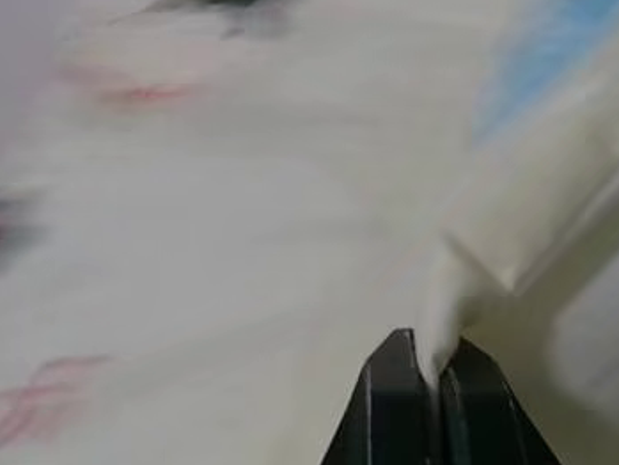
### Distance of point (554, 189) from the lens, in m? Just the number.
0.09

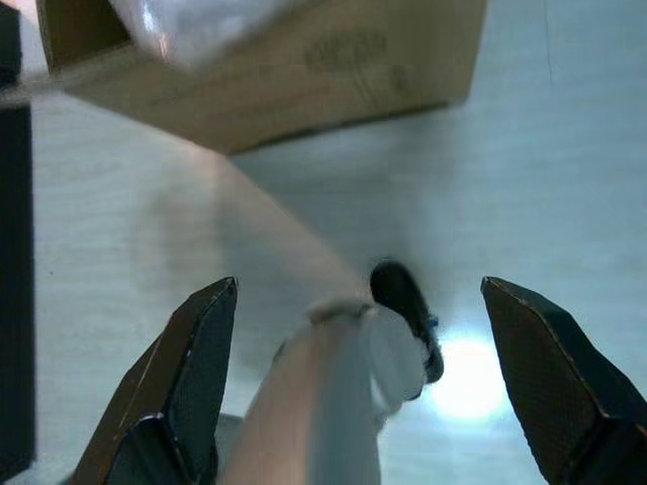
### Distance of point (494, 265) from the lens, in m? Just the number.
0.58

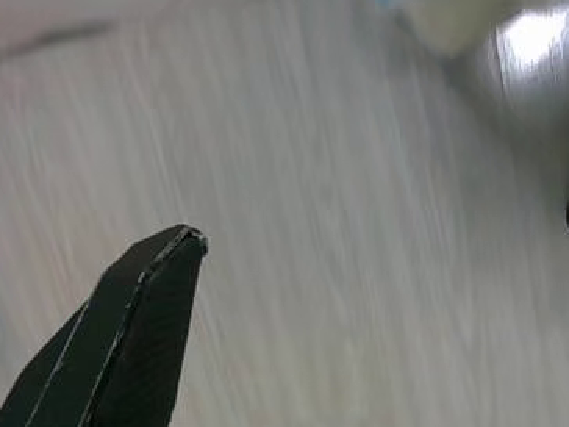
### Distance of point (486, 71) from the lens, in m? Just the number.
0.57

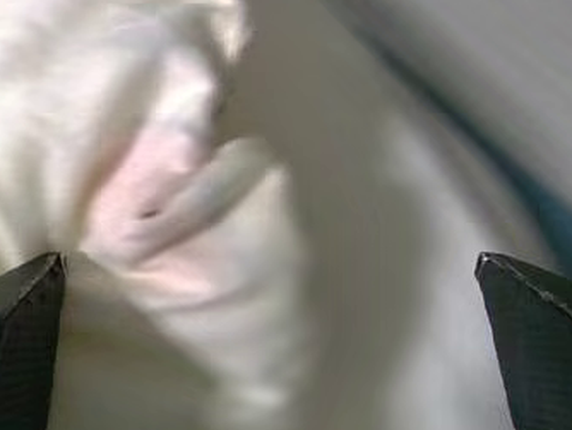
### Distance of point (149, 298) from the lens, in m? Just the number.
0.10

